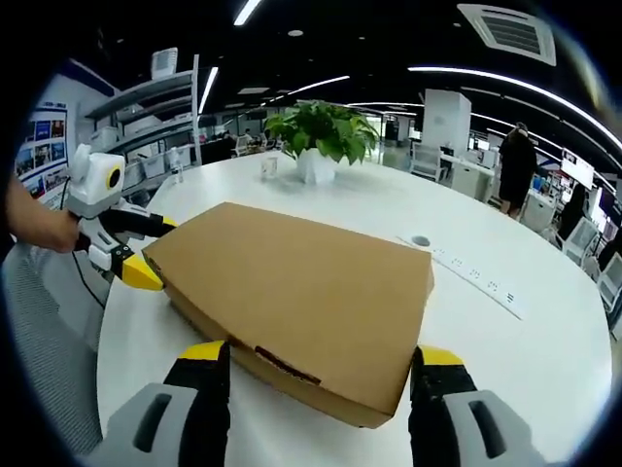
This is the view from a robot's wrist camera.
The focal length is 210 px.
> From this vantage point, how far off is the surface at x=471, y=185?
217.3 cm
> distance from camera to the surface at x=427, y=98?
369.6 cm
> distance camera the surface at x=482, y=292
25.3 cm
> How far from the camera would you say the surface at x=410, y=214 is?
49.0 cm
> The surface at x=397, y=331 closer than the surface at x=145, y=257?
Yes
